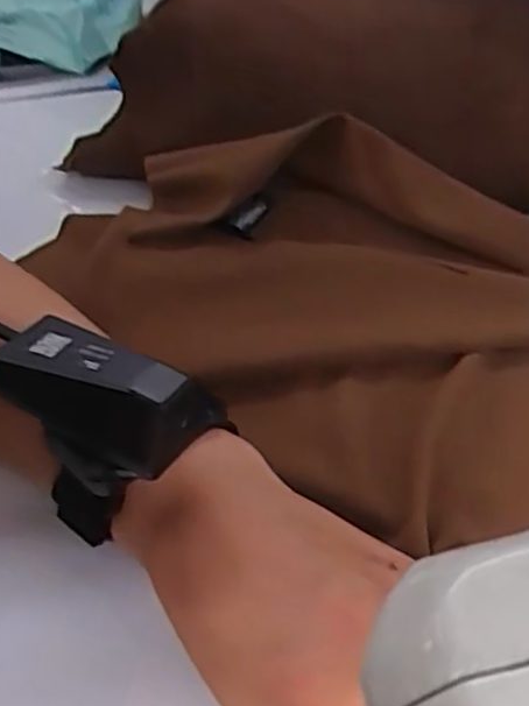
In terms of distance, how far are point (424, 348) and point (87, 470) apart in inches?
7.24

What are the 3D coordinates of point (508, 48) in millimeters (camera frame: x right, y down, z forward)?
(130, -160, 432)

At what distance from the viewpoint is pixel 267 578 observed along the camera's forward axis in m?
0.25

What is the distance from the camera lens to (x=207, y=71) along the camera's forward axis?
18.80 inches

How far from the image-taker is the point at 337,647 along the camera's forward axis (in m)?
0.23

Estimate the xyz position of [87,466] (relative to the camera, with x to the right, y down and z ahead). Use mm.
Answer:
(-60, 39, 272)

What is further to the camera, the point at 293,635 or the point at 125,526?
the point at 125,526

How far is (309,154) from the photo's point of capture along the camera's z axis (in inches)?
17.05

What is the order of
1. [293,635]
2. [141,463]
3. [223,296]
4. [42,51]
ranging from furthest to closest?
[42,51] → [223,296] → [141,463] → [293,635]

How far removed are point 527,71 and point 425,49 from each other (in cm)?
5.9

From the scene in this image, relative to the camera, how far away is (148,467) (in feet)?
0.86

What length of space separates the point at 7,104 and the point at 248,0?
0.606 feet

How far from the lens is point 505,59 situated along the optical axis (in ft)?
1.43

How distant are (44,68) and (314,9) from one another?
21.2 centimetres

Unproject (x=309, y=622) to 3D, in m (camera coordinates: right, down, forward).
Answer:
(0.014, 0.083, 0.235)

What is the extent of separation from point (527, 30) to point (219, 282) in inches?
8.55

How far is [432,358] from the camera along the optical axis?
382 millimetres

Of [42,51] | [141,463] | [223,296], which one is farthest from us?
[42,51]

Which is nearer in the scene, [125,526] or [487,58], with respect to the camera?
[125,526]

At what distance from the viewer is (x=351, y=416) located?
1.160 feet

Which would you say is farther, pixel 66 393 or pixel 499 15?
pixel 499 15

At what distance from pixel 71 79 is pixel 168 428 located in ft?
1.27

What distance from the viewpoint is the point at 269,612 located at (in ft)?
0.78
